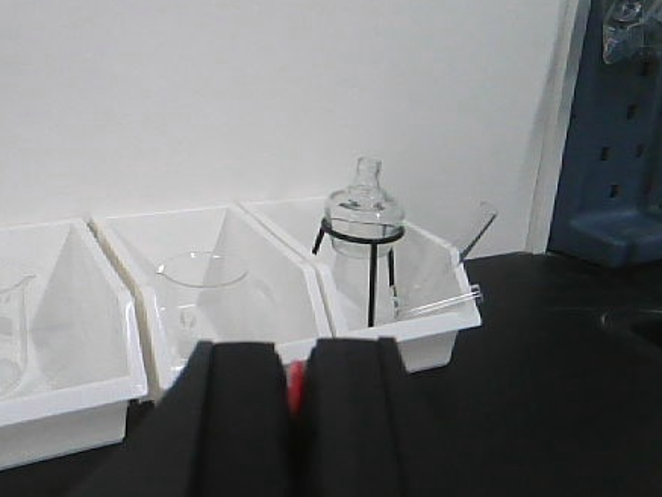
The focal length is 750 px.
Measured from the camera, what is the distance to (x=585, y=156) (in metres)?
1.011

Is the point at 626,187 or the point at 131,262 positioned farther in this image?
the point at 626,187

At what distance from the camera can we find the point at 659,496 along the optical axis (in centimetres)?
59.3

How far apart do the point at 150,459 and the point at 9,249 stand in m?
0.650

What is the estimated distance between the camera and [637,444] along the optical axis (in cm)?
65.2

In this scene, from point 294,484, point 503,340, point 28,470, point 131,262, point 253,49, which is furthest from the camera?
point 503,340

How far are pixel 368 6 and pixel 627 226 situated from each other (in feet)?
1.602

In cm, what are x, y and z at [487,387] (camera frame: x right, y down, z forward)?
(14.4, 12.7, 71.3)

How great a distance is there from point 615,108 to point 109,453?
774 mm

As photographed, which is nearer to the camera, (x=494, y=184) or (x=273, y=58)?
(x=273, y=58)

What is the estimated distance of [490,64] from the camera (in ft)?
2.971

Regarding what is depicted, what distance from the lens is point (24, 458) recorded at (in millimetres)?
544

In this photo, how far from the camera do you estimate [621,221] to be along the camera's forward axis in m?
1.051

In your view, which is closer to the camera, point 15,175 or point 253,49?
point 15,175

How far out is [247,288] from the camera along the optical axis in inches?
25.03

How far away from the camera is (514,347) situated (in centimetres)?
78.9

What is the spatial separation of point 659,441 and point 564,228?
0.420 metres

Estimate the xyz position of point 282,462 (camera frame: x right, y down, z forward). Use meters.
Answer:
(-0.006, 0.027, 0.095)

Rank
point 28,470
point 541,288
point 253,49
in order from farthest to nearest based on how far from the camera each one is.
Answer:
point 541,288 → point 253,49 → point 28,470

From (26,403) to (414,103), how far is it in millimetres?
544

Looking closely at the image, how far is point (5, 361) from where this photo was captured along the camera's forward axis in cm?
63.4

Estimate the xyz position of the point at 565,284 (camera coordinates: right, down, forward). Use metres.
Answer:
(0.292, 0.043, 0.957)

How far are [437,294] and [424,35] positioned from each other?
304mm
